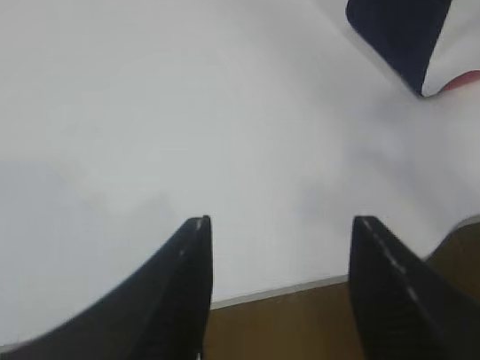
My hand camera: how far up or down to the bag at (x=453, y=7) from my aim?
up 46 millimeters
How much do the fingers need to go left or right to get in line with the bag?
right 130 millimeters
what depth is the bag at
approx. 327 millimeters
